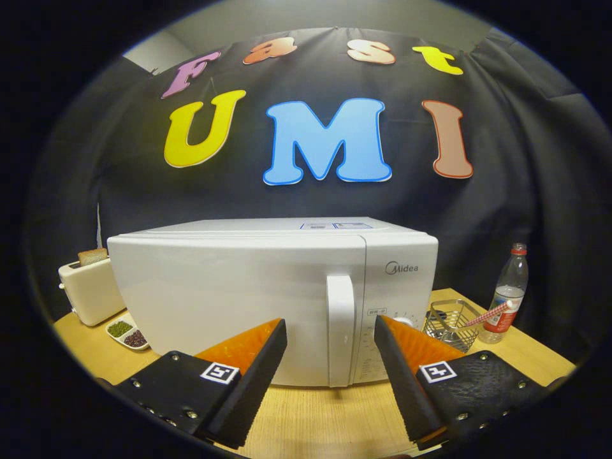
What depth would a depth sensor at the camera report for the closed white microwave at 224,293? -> approx. 16.4cm
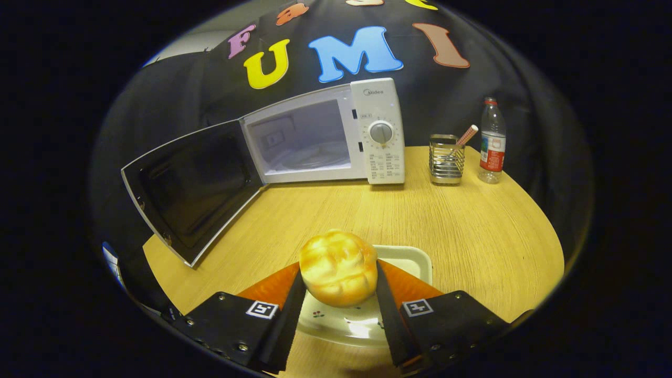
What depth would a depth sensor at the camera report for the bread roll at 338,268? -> approx. 11.2cm
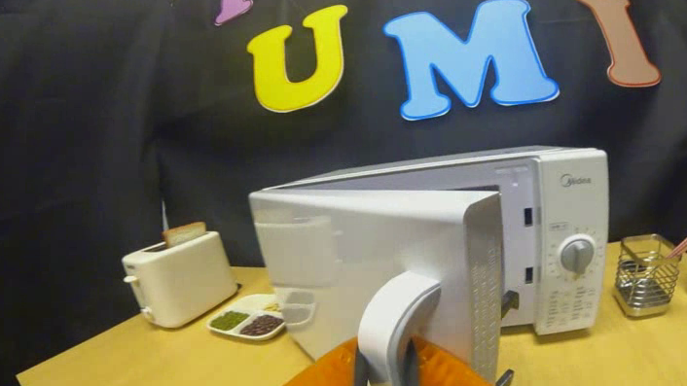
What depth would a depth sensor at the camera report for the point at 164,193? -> approx. 96.8cm
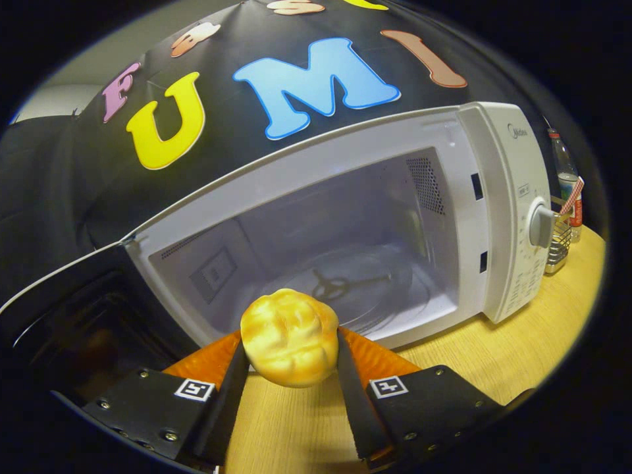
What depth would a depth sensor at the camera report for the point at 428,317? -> approx. 17.7cm
